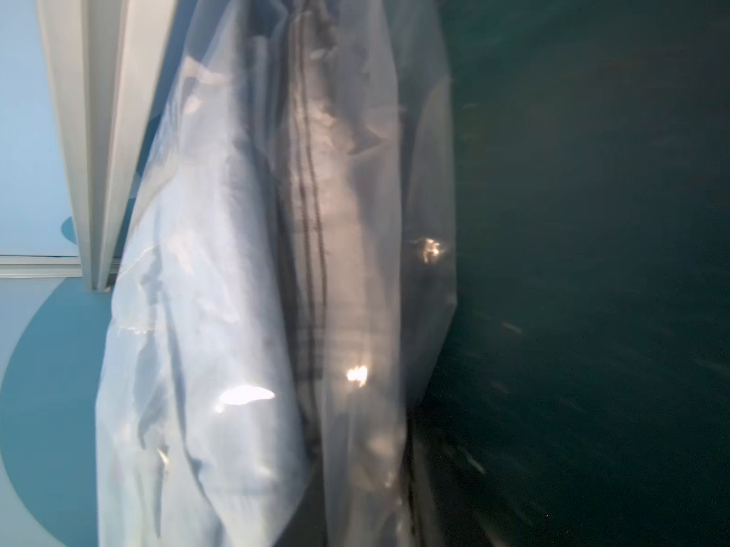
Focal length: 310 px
Euclidean distance the spot at (13, 25) to the spot at (189, 364) (inches):
8.4
Euclidean distance the spot at (75, 358) to the spot at (224, 224) (inches):
30.3
Euclidean distance the spot at (215, 145) to the spot at (13, 317) (inches):
30.8
the spot at (13, 317) z distance from camera (inches):
22.5
distance from camera to the spot at (75, 358) (inches):
24.1
the spot at (189, 364) depth estimate (inches):
4.3
camera-to-spot at (301, 503) distance (inches):
2.5
farther of the spot at (215, 145) and the spot at (13, 25):
spot at (13, 25)
